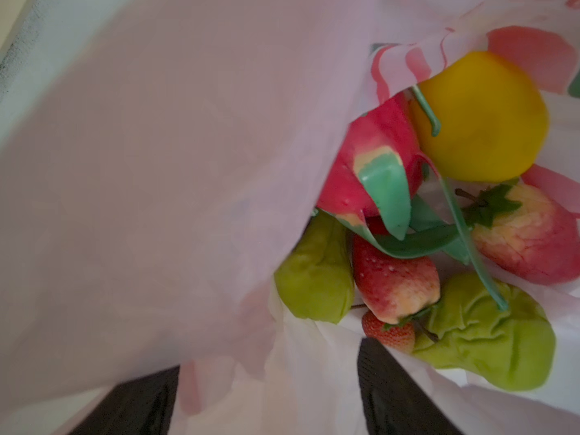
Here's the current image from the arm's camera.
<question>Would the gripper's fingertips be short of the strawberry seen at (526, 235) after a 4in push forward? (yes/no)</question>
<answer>No</answer>
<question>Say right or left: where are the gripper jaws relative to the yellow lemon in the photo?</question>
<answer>Left</answer>
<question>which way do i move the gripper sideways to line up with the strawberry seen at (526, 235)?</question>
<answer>Right</answer>
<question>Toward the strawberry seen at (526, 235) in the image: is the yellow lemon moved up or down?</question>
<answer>Down</answer>
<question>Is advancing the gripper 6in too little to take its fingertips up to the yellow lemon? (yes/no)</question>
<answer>No</answer>
